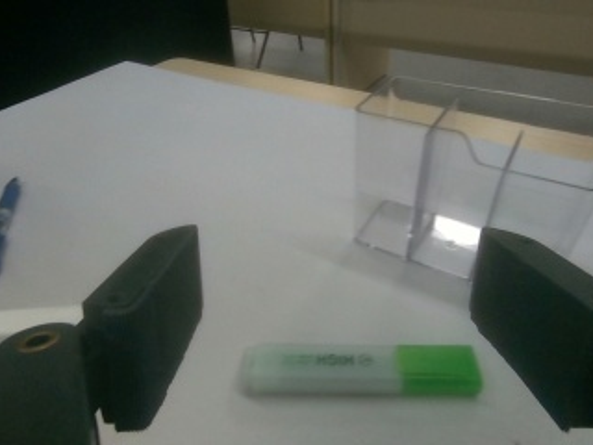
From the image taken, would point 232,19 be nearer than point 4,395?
No

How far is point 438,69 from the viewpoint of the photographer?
2.323 m

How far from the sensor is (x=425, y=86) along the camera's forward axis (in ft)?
0.826

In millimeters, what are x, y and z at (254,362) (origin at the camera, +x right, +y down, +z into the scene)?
(-21, 72, 208)

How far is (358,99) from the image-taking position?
531mm

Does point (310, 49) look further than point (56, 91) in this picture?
Yes

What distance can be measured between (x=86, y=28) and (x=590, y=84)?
231.8 centimetres

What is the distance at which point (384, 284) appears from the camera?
25.9cm

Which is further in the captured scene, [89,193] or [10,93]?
[10,93]

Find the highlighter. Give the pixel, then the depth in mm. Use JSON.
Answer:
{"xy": [362, 368], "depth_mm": 201}

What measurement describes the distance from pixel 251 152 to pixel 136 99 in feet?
0.725

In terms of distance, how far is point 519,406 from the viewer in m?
0.195

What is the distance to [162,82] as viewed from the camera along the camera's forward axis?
0.559 metres

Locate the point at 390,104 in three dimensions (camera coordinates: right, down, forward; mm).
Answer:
(61, -76, 261)

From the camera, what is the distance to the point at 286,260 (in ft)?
0.927

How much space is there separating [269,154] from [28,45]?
0.942 m

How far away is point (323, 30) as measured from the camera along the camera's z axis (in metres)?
1.758

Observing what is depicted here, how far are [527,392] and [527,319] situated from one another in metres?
0.154
